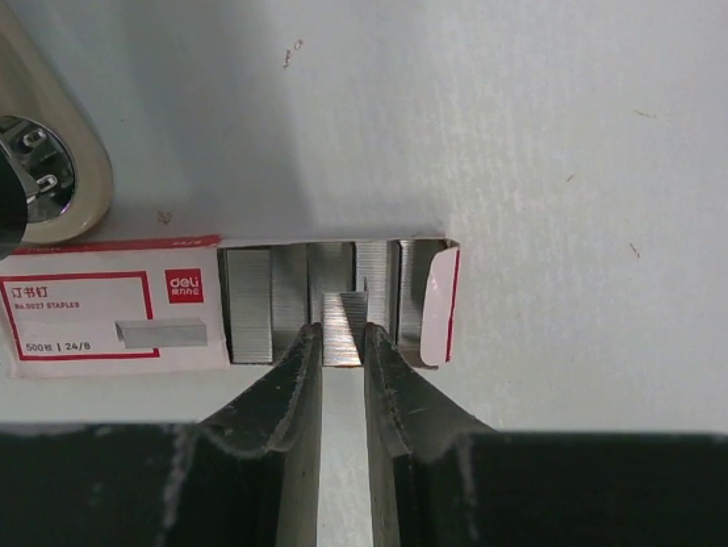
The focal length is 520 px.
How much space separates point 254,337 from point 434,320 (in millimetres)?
53

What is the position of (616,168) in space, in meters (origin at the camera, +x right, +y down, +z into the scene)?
(0.074, -0.031, 0.152)

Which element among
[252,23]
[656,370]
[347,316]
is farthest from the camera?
[656,370]

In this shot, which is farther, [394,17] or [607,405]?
[607,405]

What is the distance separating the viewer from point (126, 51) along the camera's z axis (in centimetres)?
13.4

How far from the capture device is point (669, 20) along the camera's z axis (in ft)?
0.460

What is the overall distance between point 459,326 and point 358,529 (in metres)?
0.088

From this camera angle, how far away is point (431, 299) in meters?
0.149

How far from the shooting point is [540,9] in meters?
0.137

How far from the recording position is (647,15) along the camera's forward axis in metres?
0.139

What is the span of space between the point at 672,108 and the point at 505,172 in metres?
0.050

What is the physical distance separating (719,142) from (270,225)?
13.3cm

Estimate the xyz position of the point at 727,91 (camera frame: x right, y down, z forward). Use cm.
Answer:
(10.3, -5.1, 14.7)

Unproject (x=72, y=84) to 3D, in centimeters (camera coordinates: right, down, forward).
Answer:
(-7.8, -5.1, 13.5)

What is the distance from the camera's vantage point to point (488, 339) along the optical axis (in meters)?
0.167

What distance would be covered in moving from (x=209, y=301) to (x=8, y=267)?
56 millimetres

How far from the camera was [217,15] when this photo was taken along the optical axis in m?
0.132

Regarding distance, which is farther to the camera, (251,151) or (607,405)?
(607,405)

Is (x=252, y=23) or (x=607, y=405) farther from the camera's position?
(x=607, y=405)

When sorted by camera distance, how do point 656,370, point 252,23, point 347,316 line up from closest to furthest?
point 252,23 < point 347,316 < point 656,370

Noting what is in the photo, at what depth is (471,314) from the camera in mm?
164

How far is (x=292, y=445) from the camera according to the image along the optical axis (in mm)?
67
